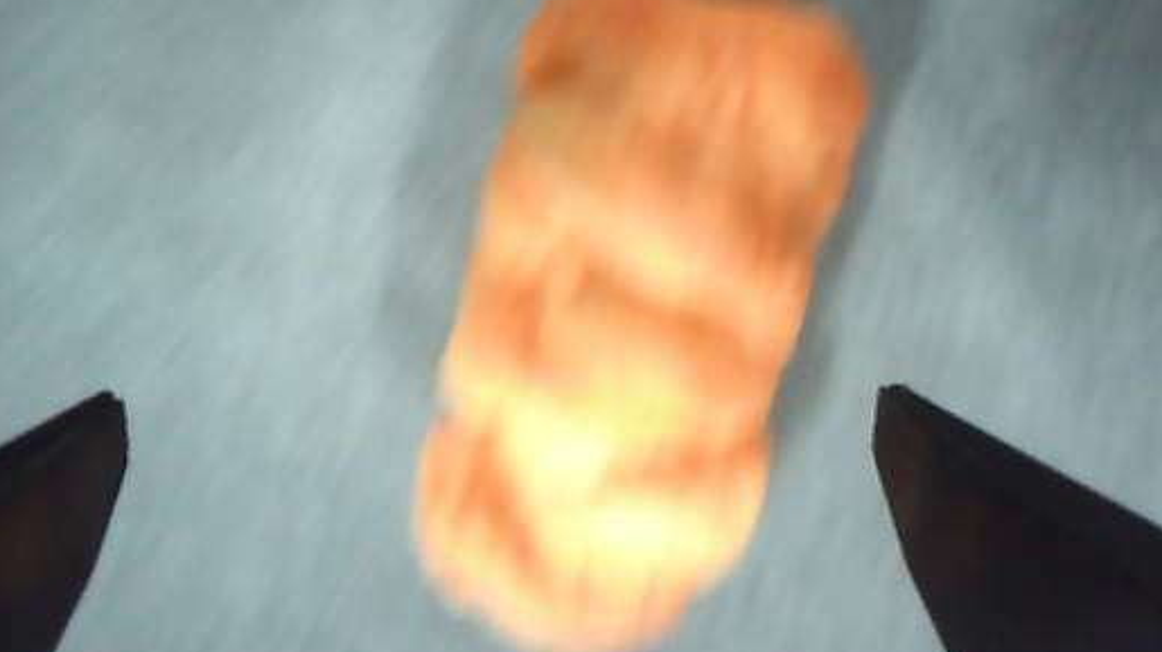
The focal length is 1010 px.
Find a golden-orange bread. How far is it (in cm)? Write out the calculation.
Position in the image: (673, 163)
Opposite edges: (467, 274), (789, 356)
Apparent size = √((789 − 467)² + (356 − 274)²) = 332 px
Actual size ≈ 5.4 cm
Distance = focal length × actual size / apparent size = 1010 × 5.4 / 332 = 16.4 cm
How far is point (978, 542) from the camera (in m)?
0.098
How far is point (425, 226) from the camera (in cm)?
21.1
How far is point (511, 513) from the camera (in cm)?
16.4
